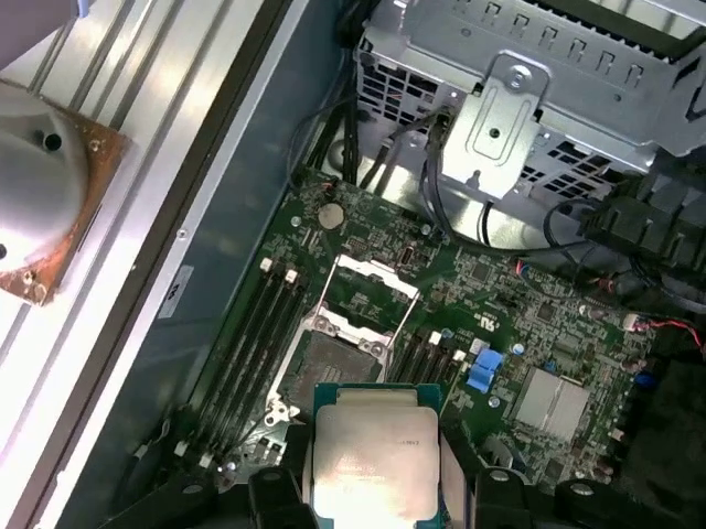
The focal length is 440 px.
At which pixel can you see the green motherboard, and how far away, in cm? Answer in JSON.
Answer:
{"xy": [552, 320], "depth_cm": 33.3}

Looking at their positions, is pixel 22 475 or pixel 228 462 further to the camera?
pixel 22 475

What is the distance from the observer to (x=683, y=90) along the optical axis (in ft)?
0.782

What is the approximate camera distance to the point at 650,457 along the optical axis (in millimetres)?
283

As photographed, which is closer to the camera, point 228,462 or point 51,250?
point 228,462

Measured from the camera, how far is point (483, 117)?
26.3cm

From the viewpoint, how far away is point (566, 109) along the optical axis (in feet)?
0.861

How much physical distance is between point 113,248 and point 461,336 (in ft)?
0.957

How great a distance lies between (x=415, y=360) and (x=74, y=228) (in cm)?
29.2

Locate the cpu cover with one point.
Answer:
[376,276]

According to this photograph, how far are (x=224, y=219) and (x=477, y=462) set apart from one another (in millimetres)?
170

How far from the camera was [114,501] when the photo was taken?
0.898ft

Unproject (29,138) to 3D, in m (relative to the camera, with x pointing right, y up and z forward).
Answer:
(-0.235, 0.096, 0.317)

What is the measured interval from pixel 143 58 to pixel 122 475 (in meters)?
0.329

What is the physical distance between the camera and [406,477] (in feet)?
0.484

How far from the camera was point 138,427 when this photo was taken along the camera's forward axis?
0.268m

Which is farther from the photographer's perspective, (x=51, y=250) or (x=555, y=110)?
(x=51, y=250)

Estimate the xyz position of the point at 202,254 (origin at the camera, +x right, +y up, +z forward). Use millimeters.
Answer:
(-79, 8, 232)

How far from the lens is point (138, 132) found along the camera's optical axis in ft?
1.209
